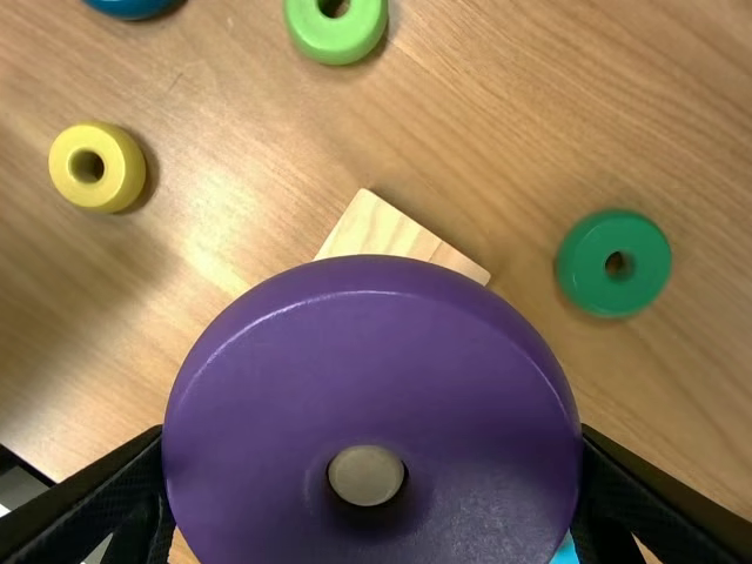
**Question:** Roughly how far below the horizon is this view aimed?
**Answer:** approximately 81 degrees

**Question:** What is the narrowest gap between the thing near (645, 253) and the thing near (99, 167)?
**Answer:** approximately 230 mm

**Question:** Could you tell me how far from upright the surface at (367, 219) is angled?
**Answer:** approximately 86 degrees

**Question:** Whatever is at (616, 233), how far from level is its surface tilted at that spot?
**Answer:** approximately 1 degree

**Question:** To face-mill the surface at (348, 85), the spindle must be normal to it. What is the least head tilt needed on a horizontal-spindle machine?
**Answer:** approximately 90 degrees

